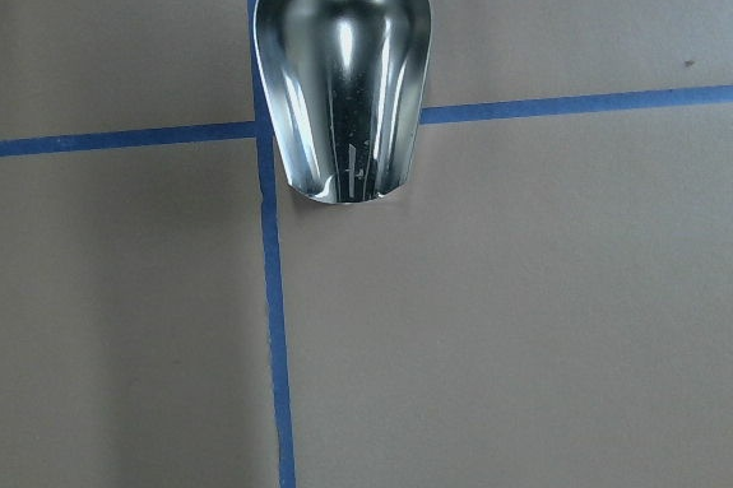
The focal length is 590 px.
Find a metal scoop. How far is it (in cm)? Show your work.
Location: (342, 77)
Endpoints: (256, 50), (428, 50)
Span in pixels = 428 - 256 = 172 px
Physical span ≈ 9.4 cm
Depth = focal length × physical span / span in pixels = 590 × 9.4 / 172 = 32.2 cm
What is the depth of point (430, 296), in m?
0.356
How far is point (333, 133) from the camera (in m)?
0.334
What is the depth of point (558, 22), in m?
0.355
